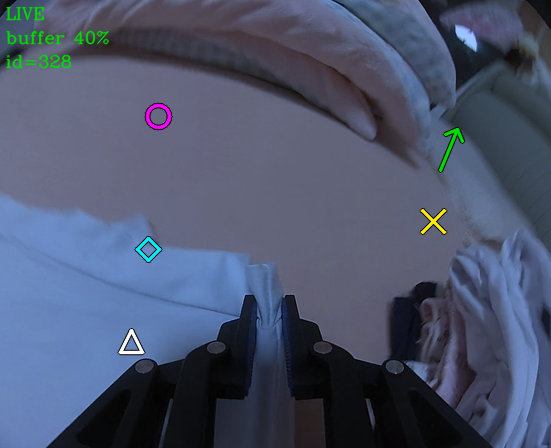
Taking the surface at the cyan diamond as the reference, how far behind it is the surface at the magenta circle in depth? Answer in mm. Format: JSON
{"answer_mm": 81}
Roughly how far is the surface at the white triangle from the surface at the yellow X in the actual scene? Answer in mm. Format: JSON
{"answer_mm": 346}
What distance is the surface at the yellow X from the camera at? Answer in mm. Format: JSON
{"answer_mm": 265}
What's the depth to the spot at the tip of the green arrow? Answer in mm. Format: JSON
{"answer_mm": 667}
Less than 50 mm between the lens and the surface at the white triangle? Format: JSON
{"answer": false}
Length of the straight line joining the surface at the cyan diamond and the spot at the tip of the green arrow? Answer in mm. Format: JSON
{"answer_mm": 1055}
